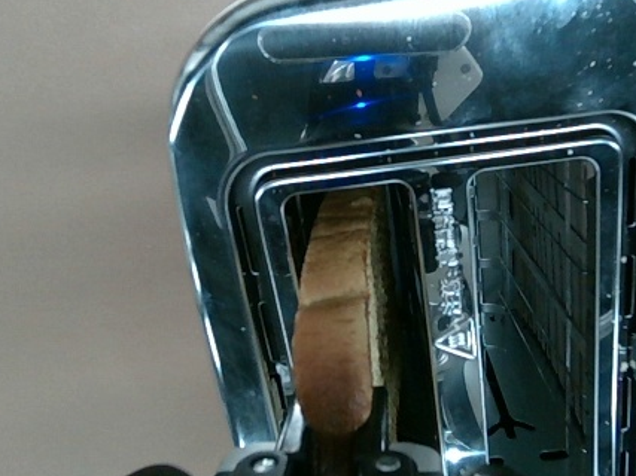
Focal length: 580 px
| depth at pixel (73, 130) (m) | 0.344 |
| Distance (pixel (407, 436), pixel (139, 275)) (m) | 0.234 |
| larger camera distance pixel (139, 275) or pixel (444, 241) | pixel (139, 275) |
